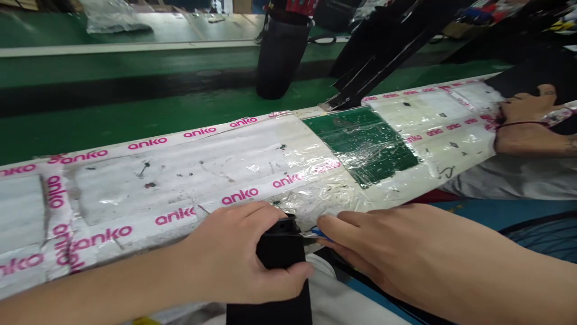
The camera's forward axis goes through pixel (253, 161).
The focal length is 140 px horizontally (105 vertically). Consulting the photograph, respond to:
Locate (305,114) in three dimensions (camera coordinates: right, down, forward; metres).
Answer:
(0.130, -0.155, 0.353)

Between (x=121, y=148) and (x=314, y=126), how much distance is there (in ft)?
1.316

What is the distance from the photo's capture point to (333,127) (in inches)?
13.54

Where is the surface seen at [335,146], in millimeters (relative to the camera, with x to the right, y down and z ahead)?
(184, -44, 319)

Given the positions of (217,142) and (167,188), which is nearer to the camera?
(167,188)

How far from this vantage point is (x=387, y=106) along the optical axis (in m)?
0.405

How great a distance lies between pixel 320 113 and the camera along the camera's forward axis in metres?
0.361

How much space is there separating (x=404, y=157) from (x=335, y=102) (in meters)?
0.243

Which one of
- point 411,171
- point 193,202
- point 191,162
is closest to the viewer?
point 193,202

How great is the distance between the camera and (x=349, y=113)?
1.220ft

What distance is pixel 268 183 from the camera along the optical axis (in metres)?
0.257

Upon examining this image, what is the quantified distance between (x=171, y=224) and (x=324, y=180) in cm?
28.1

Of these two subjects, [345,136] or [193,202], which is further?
[345,136]

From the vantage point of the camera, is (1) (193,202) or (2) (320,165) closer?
(1) (193,202)

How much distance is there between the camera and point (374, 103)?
403 millimetres

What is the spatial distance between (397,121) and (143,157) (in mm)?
610

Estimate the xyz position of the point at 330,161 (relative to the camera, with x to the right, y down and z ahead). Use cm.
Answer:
(16.1, 0.2, 29.5)

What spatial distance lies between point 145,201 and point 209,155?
0.135 m

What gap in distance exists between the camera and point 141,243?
7.69 inches

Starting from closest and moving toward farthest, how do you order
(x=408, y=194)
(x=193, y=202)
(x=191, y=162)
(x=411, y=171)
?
(x=193, y=202) < (x=191, y=162) < (x=408, y=194) < (x=411, y=171)

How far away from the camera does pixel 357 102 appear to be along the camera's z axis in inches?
14.11

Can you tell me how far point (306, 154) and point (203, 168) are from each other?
20.7 centimetres

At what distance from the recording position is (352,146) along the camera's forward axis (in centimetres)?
32.7
